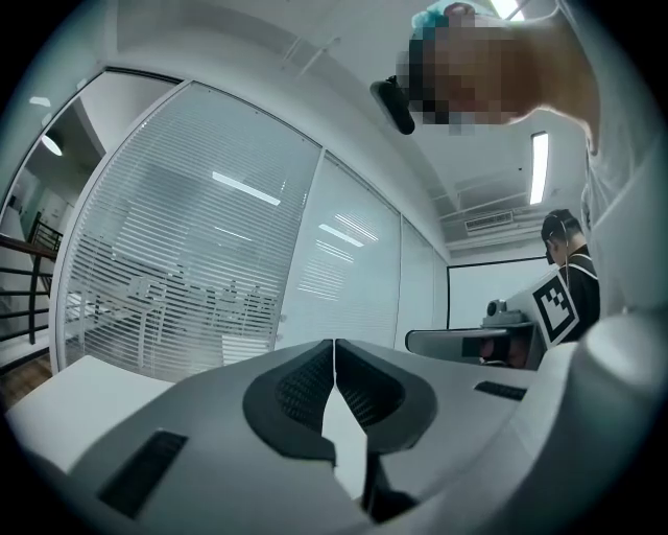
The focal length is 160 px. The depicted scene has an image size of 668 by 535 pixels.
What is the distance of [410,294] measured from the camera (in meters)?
1.680

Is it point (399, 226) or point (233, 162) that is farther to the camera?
point (399, 226)

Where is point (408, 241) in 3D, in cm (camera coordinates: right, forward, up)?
(92.3, 182.0, 30.7)

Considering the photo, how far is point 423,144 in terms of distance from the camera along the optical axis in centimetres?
189.0

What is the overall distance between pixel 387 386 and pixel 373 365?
0.013 m

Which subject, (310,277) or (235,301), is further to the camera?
(310,277)

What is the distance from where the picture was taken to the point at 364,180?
4.461 ft

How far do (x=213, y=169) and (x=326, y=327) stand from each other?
3.480 ft

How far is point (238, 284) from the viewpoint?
65.2 cm

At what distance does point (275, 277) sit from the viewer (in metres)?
0.765

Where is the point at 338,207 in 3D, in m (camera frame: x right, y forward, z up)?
(0.037, 1.111, 0.435)

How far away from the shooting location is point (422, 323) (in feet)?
6.038

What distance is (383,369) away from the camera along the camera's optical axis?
0.225 ft

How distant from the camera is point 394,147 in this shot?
2.114 metres

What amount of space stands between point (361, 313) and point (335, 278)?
35.6 centimetres

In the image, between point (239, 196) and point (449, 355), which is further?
point (239, 196)

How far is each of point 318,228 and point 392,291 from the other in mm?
936

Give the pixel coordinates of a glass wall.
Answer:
[209, 262]
